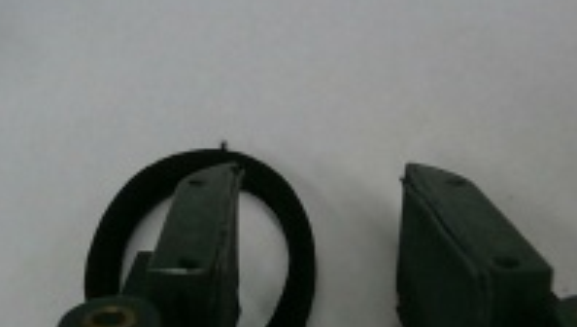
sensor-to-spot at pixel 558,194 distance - 116 mm.
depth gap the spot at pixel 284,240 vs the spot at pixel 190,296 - 51 mm.
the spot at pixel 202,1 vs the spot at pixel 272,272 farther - The spot at pixel 202,1.
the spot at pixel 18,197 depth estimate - 136 mm.
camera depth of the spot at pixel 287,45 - 145 mm.
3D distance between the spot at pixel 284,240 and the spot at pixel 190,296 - 52 mm.
